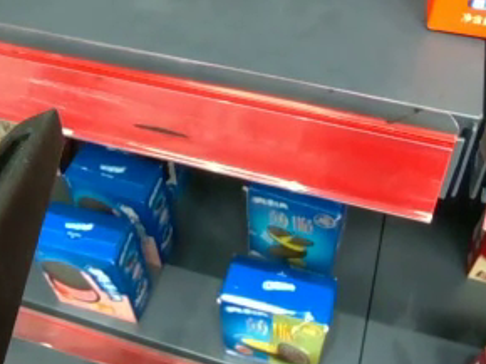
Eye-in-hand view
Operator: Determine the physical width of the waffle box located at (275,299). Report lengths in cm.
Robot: Best guess: 9.4 cm.
